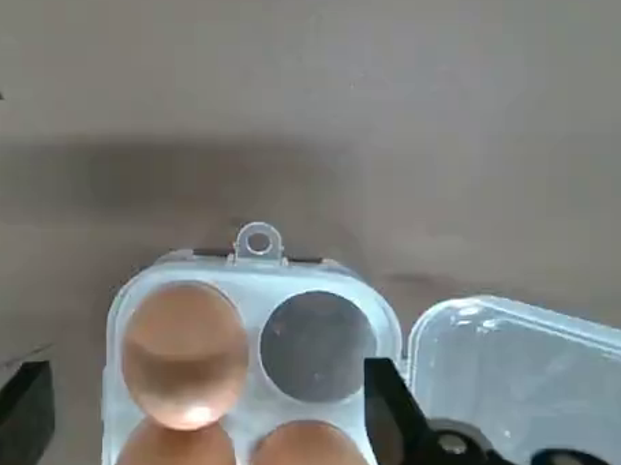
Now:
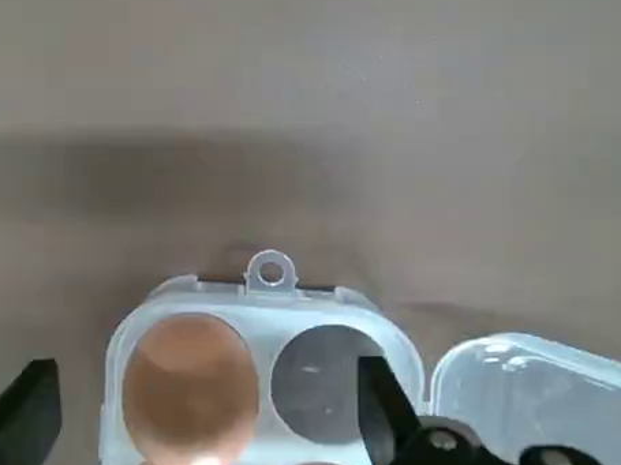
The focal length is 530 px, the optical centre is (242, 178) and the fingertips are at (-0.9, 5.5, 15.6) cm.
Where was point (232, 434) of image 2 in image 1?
[223, 391]
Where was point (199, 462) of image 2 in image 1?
[193, 411]
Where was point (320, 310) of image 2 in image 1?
[305, 277]
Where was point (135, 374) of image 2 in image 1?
[134, 338]
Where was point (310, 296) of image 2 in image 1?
[296, 265]
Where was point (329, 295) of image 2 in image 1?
[314, 264]
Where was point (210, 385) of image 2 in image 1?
[203, 347]
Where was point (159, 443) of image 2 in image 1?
[156, 398]
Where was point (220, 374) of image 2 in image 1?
[212, 337]
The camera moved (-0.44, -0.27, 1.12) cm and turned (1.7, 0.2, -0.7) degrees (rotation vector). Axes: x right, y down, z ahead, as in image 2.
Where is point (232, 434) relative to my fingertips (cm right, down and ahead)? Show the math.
Same point in image 1: (223, 391)
Lens distortion: small
With the camera's turn undone = (223, 391) rotated by (-1.7, -0.2, 0.7) degrees = (218, 409)
Disparity in y = 409 - 434 = -25 px
Pixels from centre = 409 - 178 = 231 px
Depth = (focal length * move down - pixels from centre * move ahead) / disparity = (530 * (-0.27) - 231 * 1.12) / (-25) = (-143.1 - 258.72) / (-25) = -401.82 / (-25) = 16.1 cm
Right of the camera = (x - centre x) * depth / focal length = (232 - 242) * 16.1 / 530 = -0.3 cm
Down from the camera = (y - centre y) * depth / focal length = (434 - 178) * 16.1 / 530 = 7.8 cm
From the fingertips = (right, down, depth) - fingertips = (-0.3, 7.8, 16.1) - (-0.9, 5.5, 15.6) = (0.6, 2.3, 0.5) cm
Would the fingertips close on that exact spot? no
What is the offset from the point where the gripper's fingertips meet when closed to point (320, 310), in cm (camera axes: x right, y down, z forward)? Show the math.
Same point in image 1: (305, 277)
Lens distortion: small
With the camera's turn undone = (305, 277) rotated by (-1.7, -0.2, 0.7) degrees = (302, 294)
Disparity in x = 302 - 320 = -18 px
Pixels from centre = 302 - 242 = 60 px
Depth = (focal length * move right - pixels from centre * move ahead) / disparity = (530 * (-0.44) - 60 * 1.12) / (-18) = (-233.2 - 67.2) / (-18) = -300.4 / (-18) = 16.7 cm
Right of the camera = (x - centre x) * depth / focal length = (320 - 242) * 16.7 / 530 = 2.5 cm
Down from the camera = (y - centre y) * depth / focal length = (310 - 178) * 16.7 / 530 = 4.2 cm
From the fingertips = (right, down, depth) - fingertips = (2.5, 4.2, 16.7) - (-0.9, 5.5, 15.6) = (3.4, -1.3, 1.1) cm
Would the fingertips close on that exact spot? maybe
